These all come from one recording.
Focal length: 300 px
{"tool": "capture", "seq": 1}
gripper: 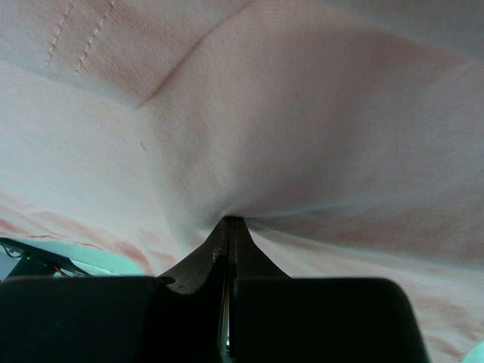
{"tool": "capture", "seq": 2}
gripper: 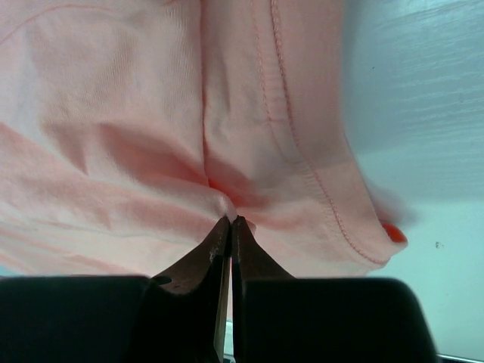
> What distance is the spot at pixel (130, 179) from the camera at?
approximately 5.9 inches
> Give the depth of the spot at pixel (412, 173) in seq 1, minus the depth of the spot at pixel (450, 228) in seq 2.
-2.5 inches
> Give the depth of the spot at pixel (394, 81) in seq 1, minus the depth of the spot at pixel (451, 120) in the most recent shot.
-1.3 inches
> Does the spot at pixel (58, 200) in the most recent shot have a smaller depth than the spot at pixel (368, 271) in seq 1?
no
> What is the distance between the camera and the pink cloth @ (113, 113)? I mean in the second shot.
approximately 5.0 inches
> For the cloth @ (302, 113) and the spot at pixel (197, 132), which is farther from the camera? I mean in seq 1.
the spot at pixel (197, 132)
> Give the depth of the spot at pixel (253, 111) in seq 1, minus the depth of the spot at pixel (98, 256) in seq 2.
-10.1 inches
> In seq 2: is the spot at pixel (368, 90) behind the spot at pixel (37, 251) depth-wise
no
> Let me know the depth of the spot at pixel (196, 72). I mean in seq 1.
approximately 3.5 inches
